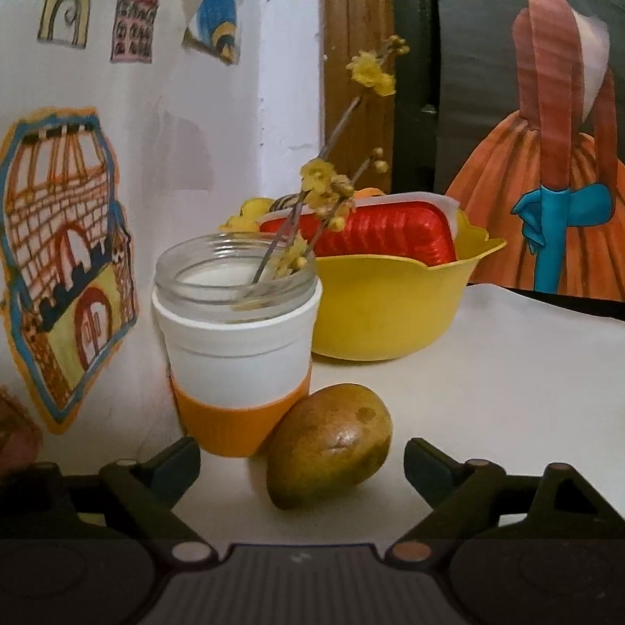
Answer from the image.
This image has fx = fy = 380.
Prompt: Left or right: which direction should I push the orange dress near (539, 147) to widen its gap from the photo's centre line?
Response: right

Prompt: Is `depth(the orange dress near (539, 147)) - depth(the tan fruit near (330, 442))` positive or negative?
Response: positive

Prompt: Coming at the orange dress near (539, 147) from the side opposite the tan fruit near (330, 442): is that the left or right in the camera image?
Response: right

